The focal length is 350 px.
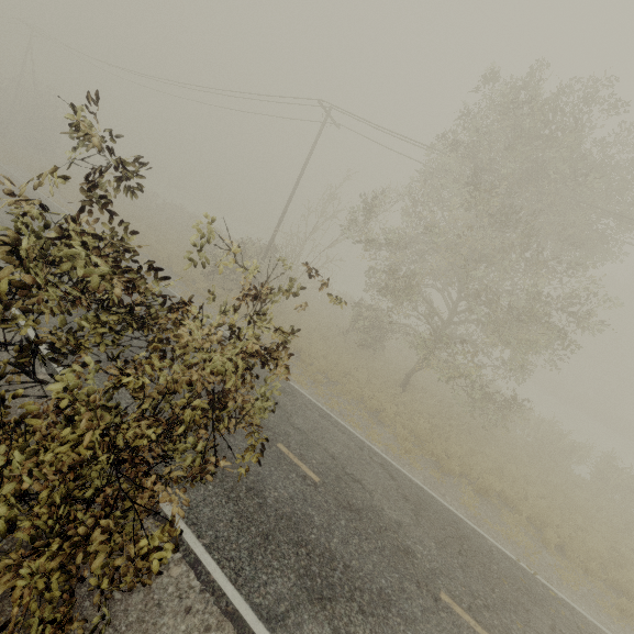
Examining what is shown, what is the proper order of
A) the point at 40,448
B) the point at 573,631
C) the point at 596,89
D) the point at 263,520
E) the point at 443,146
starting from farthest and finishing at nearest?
1. the point at 443,146
2. the point at 596,89
3. the point at 573,631
4. the point at 263,520
5. the point at 40,448

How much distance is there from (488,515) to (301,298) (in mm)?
19862

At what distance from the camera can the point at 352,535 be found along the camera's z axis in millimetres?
7929

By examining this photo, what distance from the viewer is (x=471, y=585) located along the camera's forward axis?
322 inches

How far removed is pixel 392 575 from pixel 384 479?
10.5 feet

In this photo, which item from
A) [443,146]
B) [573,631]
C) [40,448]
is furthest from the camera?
[443,146]

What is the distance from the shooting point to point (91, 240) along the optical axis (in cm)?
414

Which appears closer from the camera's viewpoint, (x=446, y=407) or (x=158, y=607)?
(x=158, y=607)

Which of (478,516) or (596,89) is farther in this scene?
(596,89)

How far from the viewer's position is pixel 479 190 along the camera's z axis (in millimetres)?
12366

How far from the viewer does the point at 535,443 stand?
19.9 metres

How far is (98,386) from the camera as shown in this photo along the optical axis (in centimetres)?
885

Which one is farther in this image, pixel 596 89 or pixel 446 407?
pixel 446 407

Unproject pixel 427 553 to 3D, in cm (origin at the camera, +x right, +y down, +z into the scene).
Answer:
(267, 574, 849)

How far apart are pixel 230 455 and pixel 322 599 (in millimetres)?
3632

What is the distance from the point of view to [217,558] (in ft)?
20.2

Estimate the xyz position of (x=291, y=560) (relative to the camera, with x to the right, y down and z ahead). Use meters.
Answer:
(-0.50, 4.77, 6.72)

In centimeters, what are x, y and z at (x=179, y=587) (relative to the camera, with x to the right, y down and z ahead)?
(-228, 448, 561)

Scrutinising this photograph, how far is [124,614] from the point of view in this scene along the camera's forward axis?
4.97m
